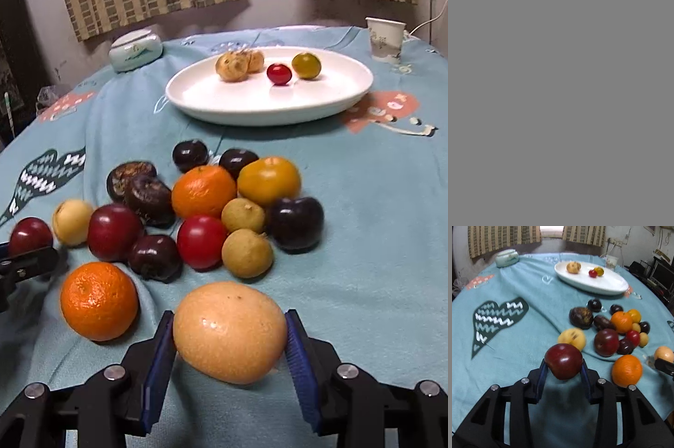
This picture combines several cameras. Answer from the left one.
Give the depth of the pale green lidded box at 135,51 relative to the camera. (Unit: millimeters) 526mm from the camera.
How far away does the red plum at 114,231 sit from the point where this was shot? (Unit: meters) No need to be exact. Somewhere near 0.17m.
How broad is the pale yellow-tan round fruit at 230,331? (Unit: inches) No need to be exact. It measures about 2in.
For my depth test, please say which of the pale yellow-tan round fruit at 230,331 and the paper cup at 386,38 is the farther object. the paper cup
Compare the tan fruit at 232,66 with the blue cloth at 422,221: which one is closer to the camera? Going with the blue cloth.
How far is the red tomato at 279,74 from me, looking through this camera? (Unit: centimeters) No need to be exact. It's 31cm away.
